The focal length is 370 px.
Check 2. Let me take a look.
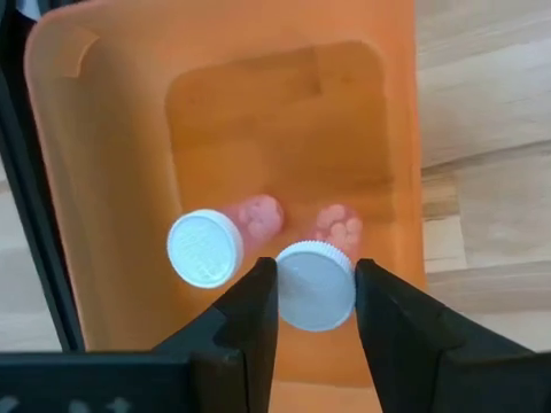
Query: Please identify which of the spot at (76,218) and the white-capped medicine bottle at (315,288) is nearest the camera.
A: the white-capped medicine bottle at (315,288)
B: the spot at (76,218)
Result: A: the white-capped medicine bottle at (315,288)
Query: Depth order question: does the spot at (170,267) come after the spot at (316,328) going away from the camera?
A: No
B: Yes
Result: B: Yes
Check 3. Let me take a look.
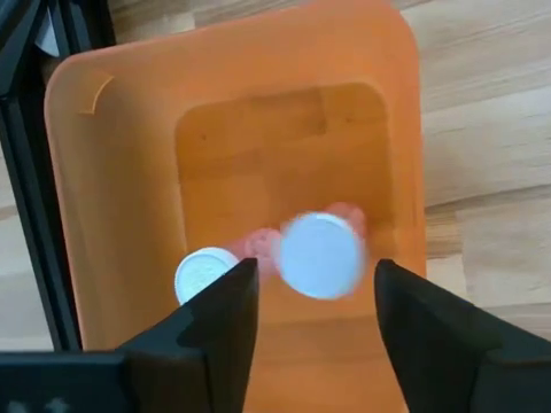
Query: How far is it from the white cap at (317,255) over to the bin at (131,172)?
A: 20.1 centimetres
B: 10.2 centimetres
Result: B: 10.2 centimetres
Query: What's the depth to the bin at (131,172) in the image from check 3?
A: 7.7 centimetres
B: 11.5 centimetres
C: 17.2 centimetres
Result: C: 17.2 centimetres
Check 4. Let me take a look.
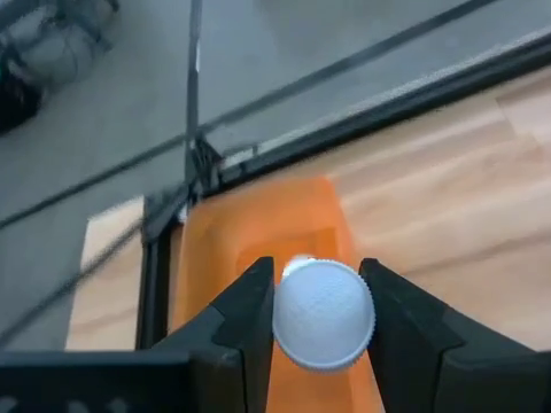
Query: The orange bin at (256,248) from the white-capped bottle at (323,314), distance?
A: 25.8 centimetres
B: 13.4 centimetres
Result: A: 25.8 centimetres
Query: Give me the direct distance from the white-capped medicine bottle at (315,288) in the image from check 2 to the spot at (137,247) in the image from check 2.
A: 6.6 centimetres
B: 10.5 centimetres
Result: B: 10.5 centimetres
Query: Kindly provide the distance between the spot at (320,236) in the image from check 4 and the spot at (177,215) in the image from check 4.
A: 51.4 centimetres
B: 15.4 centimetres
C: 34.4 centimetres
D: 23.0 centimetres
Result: B: 15.4 centimetres
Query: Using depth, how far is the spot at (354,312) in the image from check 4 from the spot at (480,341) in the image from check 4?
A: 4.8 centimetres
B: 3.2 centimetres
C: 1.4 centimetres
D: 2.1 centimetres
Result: B: 3.2 centimetres
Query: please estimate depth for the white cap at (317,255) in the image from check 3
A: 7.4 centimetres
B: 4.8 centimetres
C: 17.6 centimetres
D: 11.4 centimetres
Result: D: 11.4 centimetres
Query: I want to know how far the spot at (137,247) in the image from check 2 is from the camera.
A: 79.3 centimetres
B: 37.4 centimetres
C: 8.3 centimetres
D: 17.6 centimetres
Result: D: 17.6 centimetres
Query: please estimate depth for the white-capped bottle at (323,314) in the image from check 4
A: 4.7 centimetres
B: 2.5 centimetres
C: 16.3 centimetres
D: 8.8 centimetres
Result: D: 8.8 centimetres
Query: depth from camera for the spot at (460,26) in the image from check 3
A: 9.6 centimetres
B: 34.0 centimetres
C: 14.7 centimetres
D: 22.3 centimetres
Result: C: 14.7 centimetres
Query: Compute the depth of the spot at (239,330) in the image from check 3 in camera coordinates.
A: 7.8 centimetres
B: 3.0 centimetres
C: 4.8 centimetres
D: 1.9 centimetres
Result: A: 7.8 centimetres
